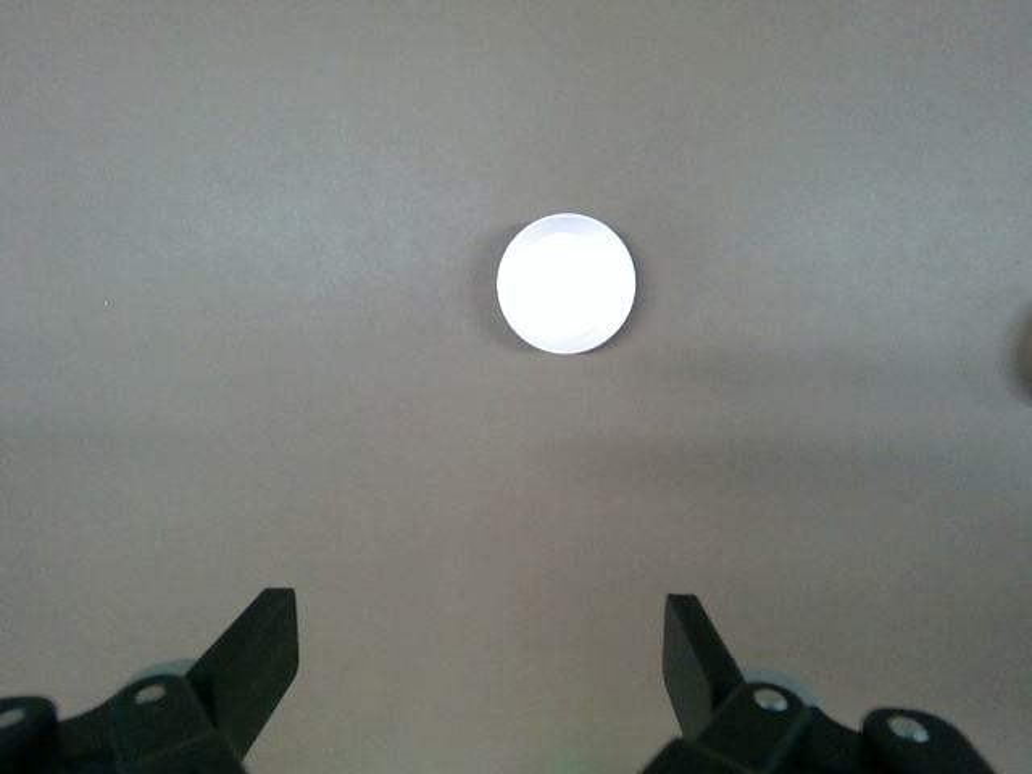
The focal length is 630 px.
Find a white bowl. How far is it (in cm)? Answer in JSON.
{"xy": [565, 282], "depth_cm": 56.5}
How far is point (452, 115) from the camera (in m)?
0.57
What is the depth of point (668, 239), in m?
0.58
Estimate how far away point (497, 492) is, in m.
0.62
